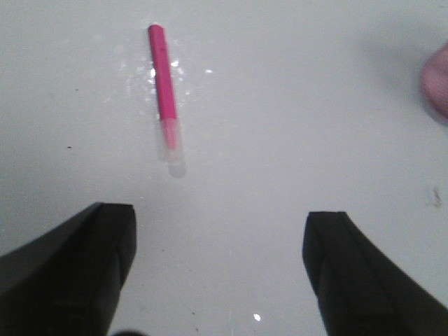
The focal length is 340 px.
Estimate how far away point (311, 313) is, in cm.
26.9
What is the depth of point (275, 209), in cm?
29.0
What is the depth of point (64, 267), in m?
0.08
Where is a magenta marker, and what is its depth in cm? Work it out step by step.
Position in the image: (157, 42)
Opposite edges: (155, 24), (174, 159)
Size in pixels = √((174 − 155)² + (159 − 24)²) = 136 px
Physical size ≈ 12.8 cm
Distance = focal length × physical size / size in pixels = 340 × 12.8 / 136 = 32.0 cm
